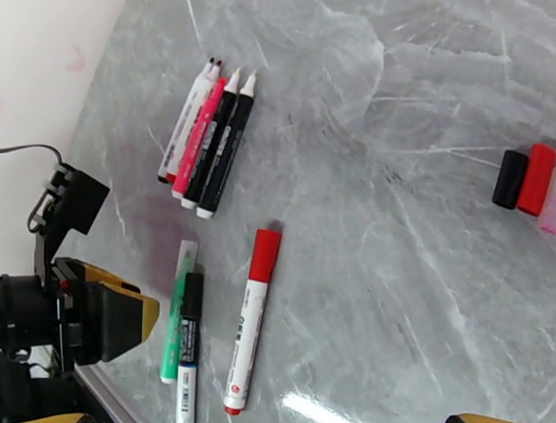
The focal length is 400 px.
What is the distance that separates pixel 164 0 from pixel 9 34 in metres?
0.309

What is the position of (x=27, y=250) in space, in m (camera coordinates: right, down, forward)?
(-0.480, 0.065, 0.657)

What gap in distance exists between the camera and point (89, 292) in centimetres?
27.2

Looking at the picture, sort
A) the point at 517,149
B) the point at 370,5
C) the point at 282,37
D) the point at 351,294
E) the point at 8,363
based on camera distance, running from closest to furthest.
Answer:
the point at 517,149, the point at 351,294, the point at 370,5, the point at 282,37, the point at 8,363

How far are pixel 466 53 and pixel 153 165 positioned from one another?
13.18 inches

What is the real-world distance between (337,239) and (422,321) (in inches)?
3.18

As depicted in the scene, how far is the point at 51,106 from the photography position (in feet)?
2.100

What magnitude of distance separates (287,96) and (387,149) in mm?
105

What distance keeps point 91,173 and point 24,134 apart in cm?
22.0

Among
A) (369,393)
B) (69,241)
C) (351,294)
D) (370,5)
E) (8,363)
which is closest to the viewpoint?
(369,393)

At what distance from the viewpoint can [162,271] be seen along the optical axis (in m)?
0.386

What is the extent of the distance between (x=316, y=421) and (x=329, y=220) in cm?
14.0

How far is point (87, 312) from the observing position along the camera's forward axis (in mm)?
269

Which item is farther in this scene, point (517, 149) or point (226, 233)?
point (226, 233)

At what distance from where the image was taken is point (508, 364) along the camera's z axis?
0.183 metres

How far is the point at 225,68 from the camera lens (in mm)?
389

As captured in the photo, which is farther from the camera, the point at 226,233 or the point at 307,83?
the point at 226,233

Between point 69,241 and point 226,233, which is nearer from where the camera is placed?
point 226,233

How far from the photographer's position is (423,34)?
0.844 ft

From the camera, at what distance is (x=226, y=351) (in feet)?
1.026

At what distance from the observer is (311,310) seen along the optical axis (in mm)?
272

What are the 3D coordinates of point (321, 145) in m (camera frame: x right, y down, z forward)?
(0.032, -0.049, 0.296)

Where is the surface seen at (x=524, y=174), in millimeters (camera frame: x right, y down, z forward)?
(136, -23, 190)
